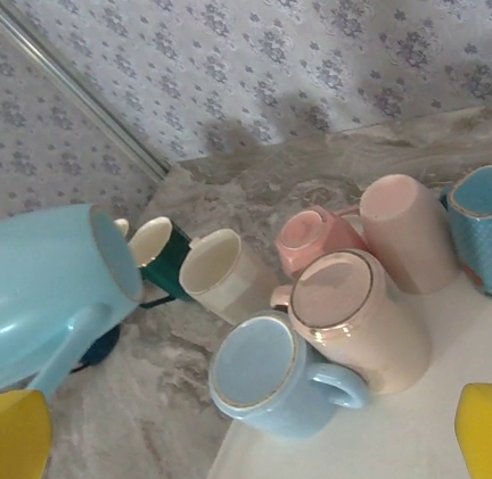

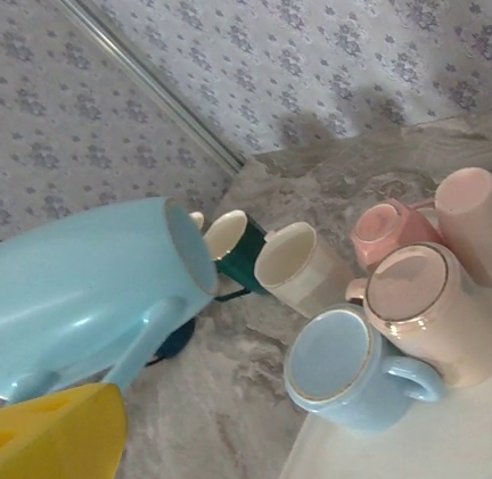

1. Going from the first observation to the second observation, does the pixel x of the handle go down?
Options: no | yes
no
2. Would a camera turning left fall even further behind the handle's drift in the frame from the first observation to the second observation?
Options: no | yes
yes
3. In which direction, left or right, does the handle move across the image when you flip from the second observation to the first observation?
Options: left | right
left
